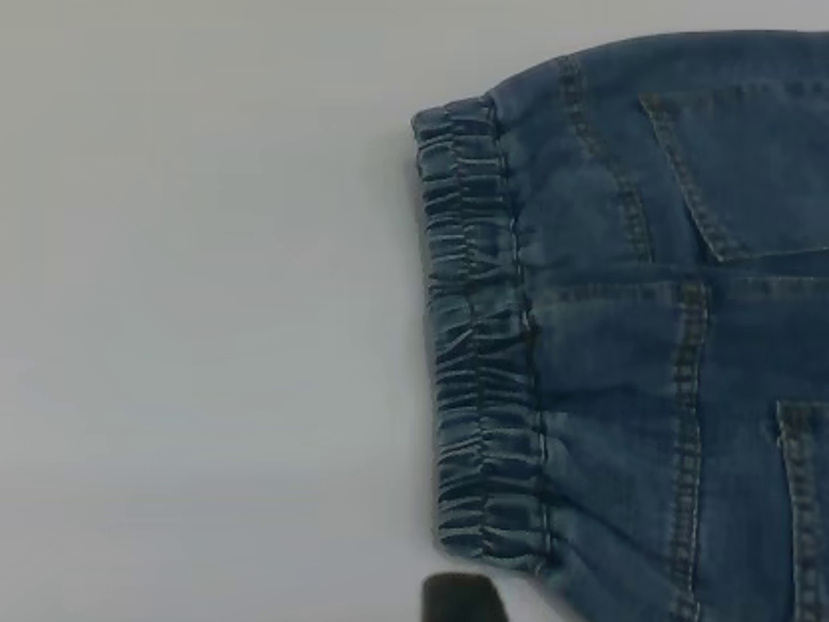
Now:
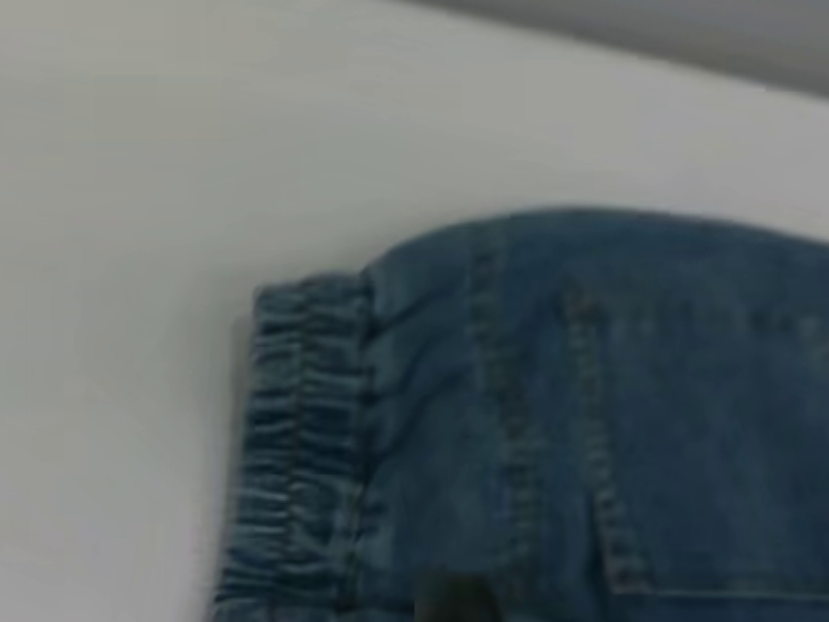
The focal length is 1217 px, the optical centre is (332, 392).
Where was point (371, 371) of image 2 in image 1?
[505, 155]
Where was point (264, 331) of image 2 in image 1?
[423, 138]
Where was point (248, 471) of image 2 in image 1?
[432, 227]
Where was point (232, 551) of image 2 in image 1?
[432, 275]
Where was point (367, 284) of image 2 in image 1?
[490, 100]
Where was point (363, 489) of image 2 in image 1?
[515, 221]
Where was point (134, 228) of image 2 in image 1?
[323, 121]
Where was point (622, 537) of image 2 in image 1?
[718, 231]
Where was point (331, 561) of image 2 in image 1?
[503, 266]
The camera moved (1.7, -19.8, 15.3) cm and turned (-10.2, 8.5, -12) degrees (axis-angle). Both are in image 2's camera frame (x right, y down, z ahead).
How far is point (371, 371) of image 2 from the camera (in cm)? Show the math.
Match in image 1: (505, 155)
Lens distortion: small
Without the rotation = (505, 155) rotated by (10.2, -8.5, 12) degrees = (398, -50)
Parallax in y = -50 - 371 = -421 px
Pixels from centre = -50 - 392 = -442 px
Depth = (focal length · move down - pixels from centre · move ahead) / parallax = (1217 · (-19.8) - (-442) · 15.3) / (-421) = (-24096.6 - (-6762.6)) / (-421) = -17334 / (-421) = 41.2 cm
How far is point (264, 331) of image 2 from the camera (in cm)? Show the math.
Match in image 1: (423, 138)
Lens distortion: small
Without the rotation = (423, 138) rotated by (10.2, -8.5, 12) degrees = (320, -90)
Parallax in y = -90 - 331 = -421 px
Pixels from centre = -90 - 392 = -482 px
Depth = (focal length · move down - pixels from centre · move ahead) / parallax = (1217 · (-19.8) - (-482) · 15.3) / (-421) = (-24096.6 - (-7374.6)) / (-421) = -16722 / (-421) = 39.7 cm
